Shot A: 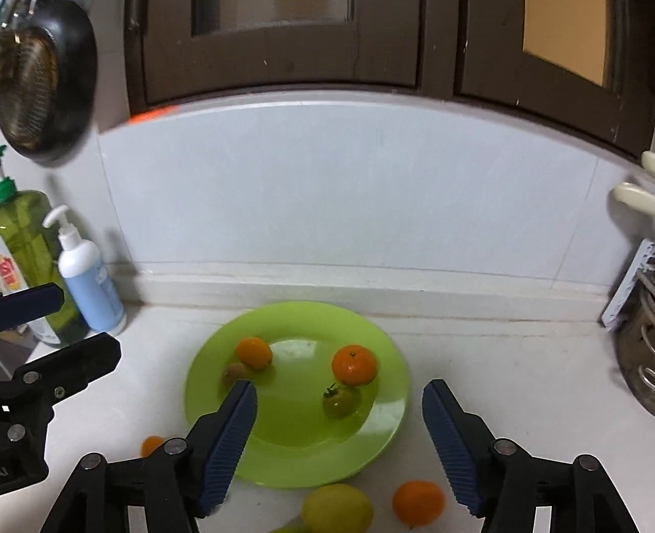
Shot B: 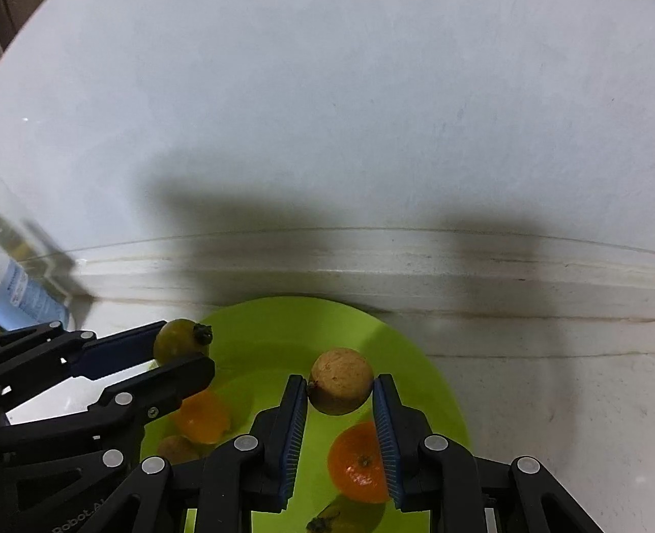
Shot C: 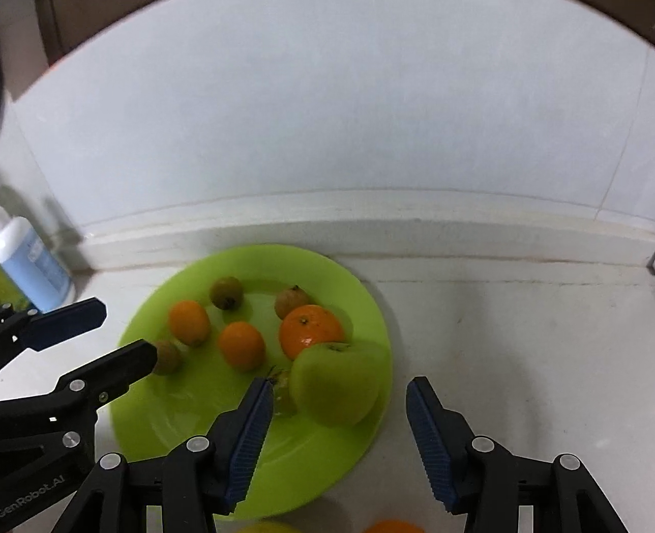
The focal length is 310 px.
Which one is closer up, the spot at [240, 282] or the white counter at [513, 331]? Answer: The white counter at [513, 331]
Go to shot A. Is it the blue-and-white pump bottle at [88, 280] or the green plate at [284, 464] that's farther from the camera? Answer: The blue-and-white pump bottle
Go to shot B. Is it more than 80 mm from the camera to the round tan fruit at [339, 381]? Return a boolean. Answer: True
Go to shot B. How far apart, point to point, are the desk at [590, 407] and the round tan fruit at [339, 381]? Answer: Approximately 173 mm
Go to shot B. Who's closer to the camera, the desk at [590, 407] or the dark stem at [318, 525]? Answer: The dark stem
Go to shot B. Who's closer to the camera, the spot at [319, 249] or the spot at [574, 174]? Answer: The spot at [574, 174]
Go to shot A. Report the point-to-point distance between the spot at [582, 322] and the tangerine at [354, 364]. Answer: Approximately 381 mm
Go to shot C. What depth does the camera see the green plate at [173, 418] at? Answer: Approximately 188 mm
